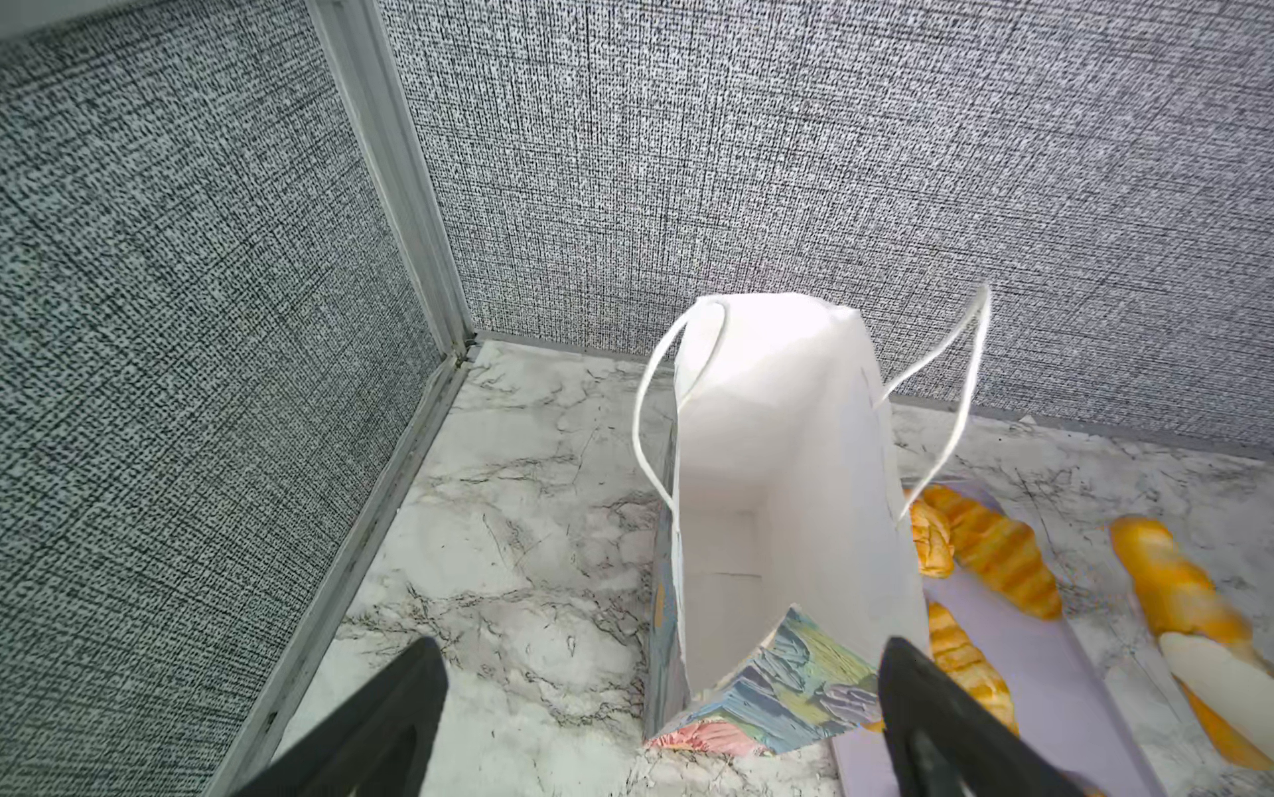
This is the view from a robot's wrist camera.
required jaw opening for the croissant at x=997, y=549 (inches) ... 2.6
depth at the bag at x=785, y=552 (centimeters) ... 38.6
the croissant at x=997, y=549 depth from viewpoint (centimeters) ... 44.5
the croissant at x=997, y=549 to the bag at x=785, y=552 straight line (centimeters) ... 23.8
